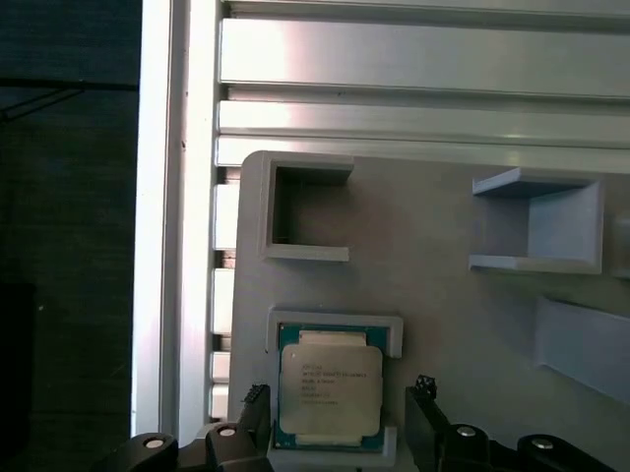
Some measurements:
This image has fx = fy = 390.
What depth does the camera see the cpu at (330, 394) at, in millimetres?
164 millimetres, roughly.

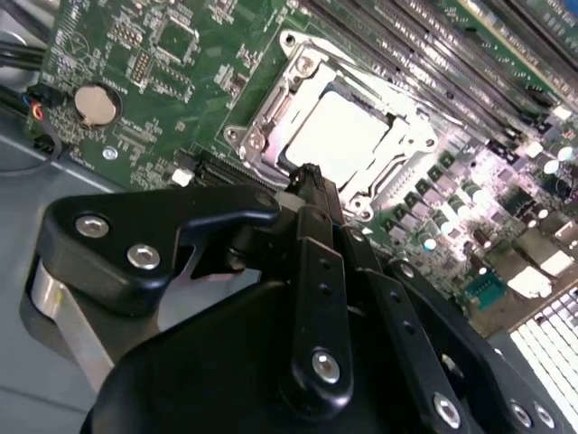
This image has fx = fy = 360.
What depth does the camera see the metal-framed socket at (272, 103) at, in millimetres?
182 millimetres, roughly.

